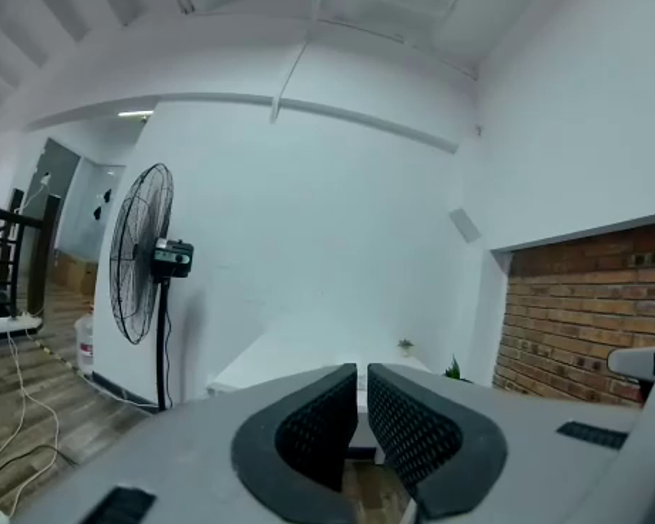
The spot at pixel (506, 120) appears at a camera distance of 90.0 centimetres.
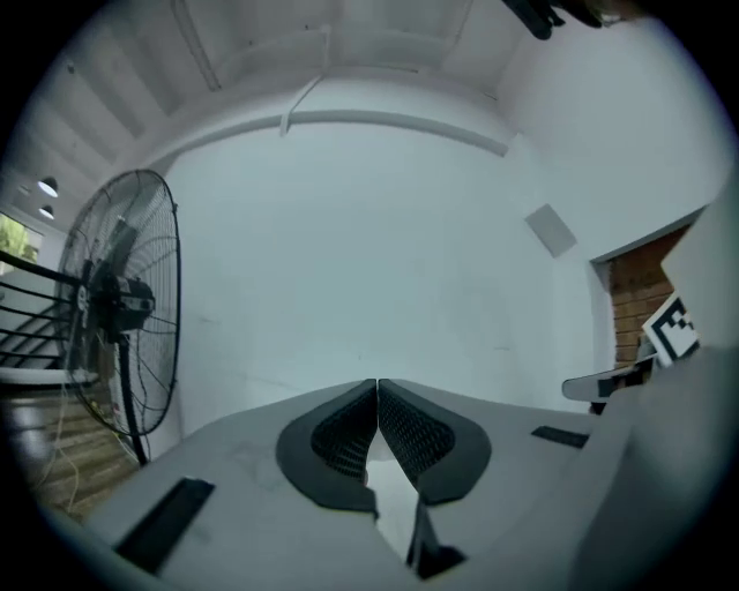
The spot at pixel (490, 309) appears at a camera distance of 51.3 centimetres.
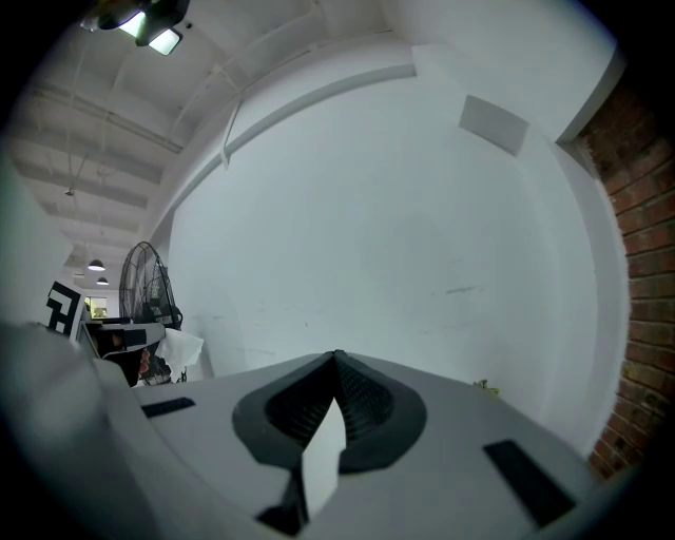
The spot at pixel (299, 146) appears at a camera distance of 60.0 centimetres.
